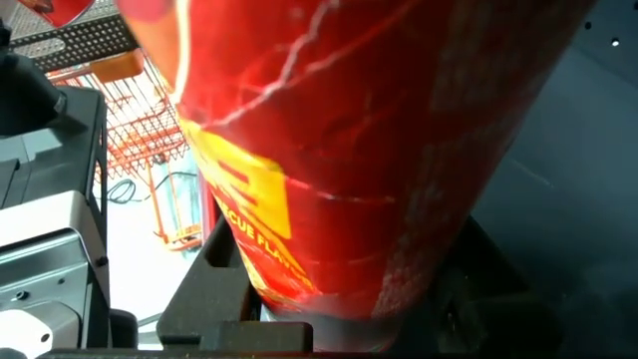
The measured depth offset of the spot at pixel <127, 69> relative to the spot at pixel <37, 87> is 22.4 cm.
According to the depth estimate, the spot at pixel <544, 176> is 19.9 cm from the camera.
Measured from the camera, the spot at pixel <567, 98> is 22.9 cm away.
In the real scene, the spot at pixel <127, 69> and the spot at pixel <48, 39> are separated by 11.9 cm, point to point.
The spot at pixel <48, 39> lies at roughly 53.9 cm from the camera.
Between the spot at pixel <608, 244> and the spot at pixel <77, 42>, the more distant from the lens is the spot at pixel <77, 42>.
